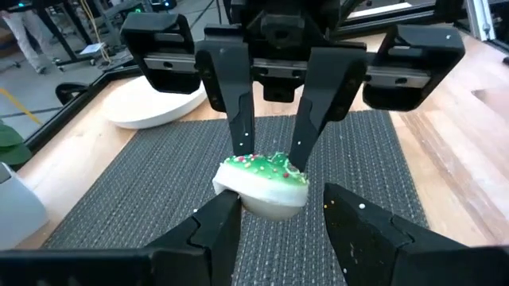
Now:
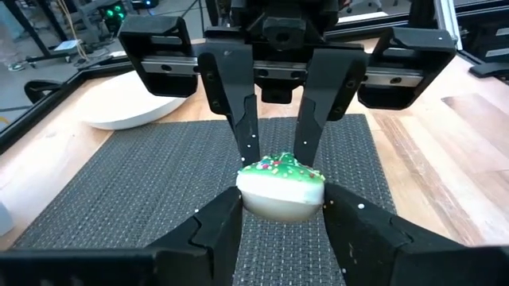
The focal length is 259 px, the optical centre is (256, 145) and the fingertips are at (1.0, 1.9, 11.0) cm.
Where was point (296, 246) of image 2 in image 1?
[318, 244]
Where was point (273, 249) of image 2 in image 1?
[295, 247]
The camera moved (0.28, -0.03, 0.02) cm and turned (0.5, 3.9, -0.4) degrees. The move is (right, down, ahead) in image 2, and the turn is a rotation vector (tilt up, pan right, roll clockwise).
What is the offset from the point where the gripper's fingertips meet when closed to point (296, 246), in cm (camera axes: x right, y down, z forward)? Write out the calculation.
In image 1: (318, 244)
Lens distortion: small
Without the rotation = (318, 244) rotated by (-0.5, -3.9, 0.4) degrees = (299, 246)
Shift in x = 299 - 296 = 3 px, too small to triangulate
Estimated depth ~ 20.6 cm
Right of the camera = (x - centre x) * depth / focal length = (296 - 256) * 20.6 / 259 = 3.2 cm
Down from the camera = (y - centre y) * depth / focal length = (246 - 145) * 20.6 / 259 = 8.0 cm
Offset = (right, down, depth) - fingertips = (3.2, 8.0, 20.6) - (1.0, 1.9, 11.0) = (2.2, 6.1, 9.6) cm
Between the fingers? no
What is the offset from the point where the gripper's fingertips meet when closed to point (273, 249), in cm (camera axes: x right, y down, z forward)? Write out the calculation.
In image 1: (295, 247)
Lens distortion: small
Without the rotation = (295, 247) rotated by (-0.5, -3.9, 0.4) degrees = (277, 249)
Shift in x = 277 - 273 = 4 px, too small to triangulate
Estimated depth ~ 20.7 cm
Right of the camera = (x - centre x) * depth / focal length = (273 - 256) * 20.7 / 259 = 1.4 cm
Down from the camera = (y - centre y) * depth / focal length = (249 - 145) * 20.7 / 259 = 8.3 cm
Offset = (right, down, depth) - fingertips = (1.4, 8.3, 20.7) - (1.0, 1.9, 11.0) = (0.4, 6.4, 9.7) cm
Between the fingers? no
